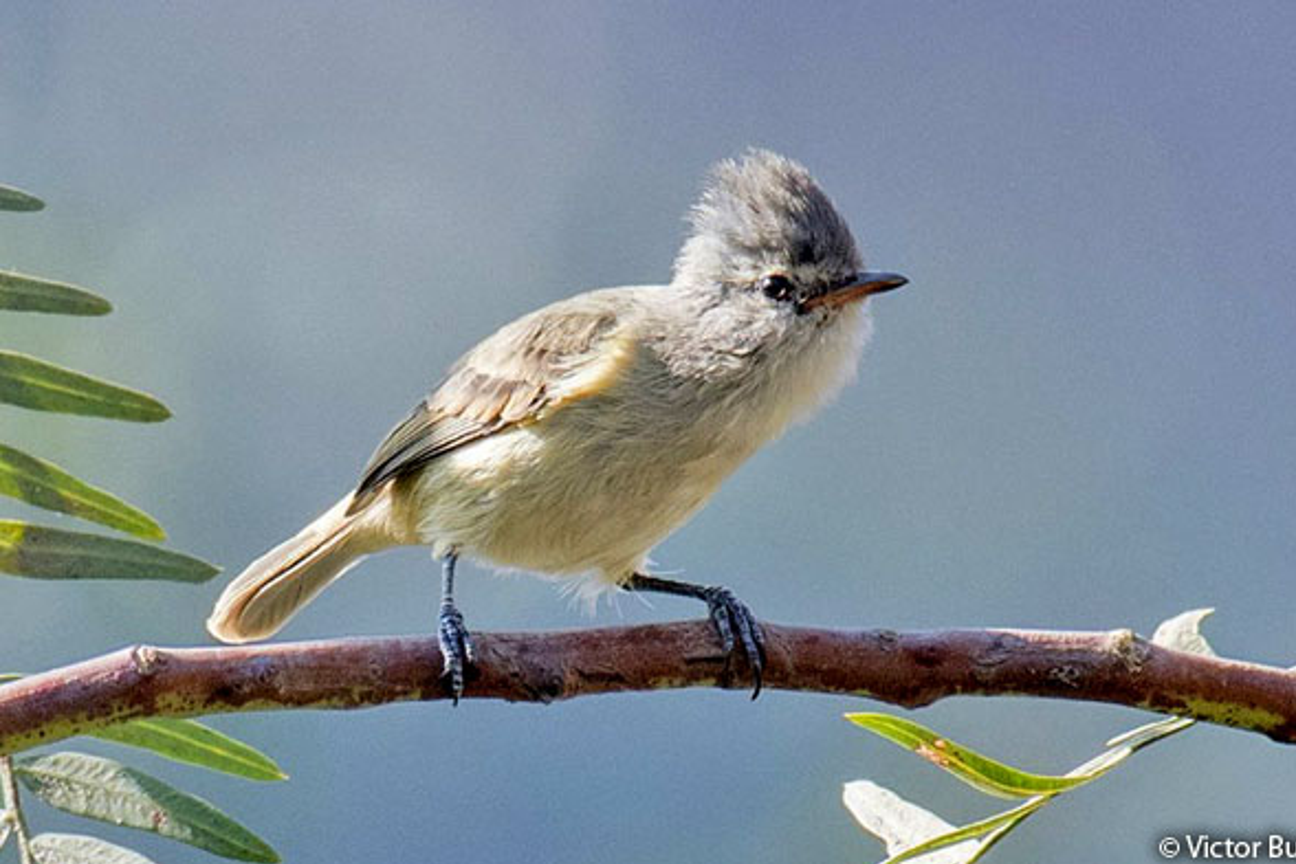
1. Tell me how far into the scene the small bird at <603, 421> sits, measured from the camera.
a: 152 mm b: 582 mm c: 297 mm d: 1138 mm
c
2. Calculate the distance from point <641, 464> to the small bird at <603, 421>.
8 mm.
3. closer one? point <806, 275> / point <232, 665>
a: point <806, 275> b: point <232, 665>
b
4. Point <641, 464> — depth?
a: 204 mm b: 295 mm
b
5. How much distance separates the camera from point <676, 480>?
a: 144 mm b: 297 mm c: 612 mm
b
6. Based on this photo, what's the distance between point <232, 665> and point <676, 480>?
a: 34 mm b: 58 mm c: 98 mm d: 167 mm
c
